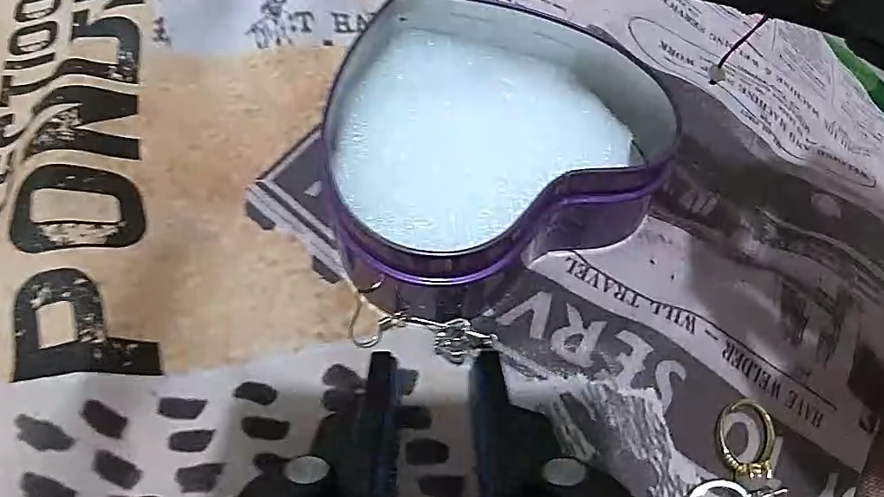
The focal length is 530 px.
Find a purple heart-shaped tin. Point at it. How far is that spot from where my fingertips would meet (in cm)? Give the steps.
Where the fingertips would meet: pixel (437, 374), depth ≈ 13.1 cm
Purple heart-shaped tin: pixel (583, 206), depth ≈ 13.4 cm
Ahead = object depth − fingertip depth = 13.4 − 13.1 = 0.3 cm
Right of the fingertips ≈ 3.7 cm
Down from the fingertips ≈ -4.2 cm
Distance = √(ahead² + right² + down²) = √(0.3² + 3.7² + (-4.2)²) = 5.6 cm
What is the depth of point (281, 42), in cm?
17.8
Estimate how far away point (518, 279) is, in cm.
14.5
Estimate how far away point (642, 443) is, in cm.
12.2
